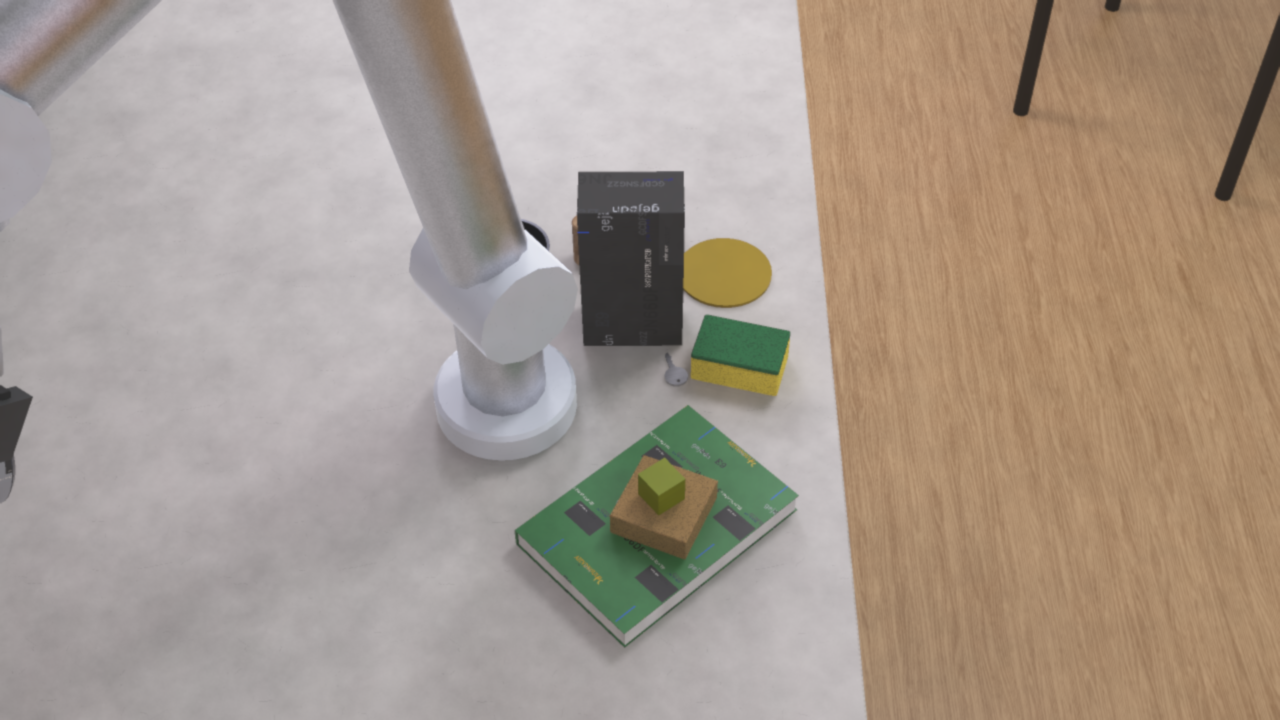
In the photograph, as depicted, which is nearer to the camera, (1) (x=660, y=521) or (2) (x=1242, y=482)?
(1) (x=660, y=521)

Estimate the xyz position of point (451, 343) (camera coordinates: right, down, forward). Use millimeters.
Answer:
(-190, -17, 1590)

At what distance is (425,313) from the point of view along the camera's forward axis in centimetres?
161.8

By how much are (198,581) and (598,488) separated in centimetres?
36.6

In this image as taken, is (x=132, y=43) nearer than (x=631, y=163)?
No

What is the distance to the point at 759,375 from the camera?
1522 millimetres

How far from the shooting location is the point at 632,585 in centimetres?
137.1

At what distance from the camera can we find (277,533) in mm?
1437

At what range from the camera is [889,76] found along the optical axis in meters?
2.892

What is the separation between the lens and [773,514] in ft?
4.657

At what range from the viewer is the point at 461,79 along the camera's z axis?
3.853 feet

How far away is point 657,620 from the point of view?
137.2cm

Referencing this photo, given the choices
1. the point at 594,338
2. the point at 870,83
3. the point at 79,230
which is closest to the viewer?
the point at 594,338

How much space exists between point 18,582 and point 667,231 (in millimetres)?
664

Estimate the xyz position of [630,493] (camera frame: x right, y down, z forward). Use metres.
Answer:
(-0.008, 0.119, 1.403)

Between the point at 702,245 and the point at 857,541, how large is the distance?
0.697m

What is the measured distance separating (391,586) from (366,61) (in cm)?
49.1

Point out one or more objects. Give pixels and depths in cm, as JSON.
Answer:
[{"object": "book", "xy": [640, 571], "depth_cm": 138.0}, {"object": "key", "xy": [675, 373], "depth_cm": 155.8}]
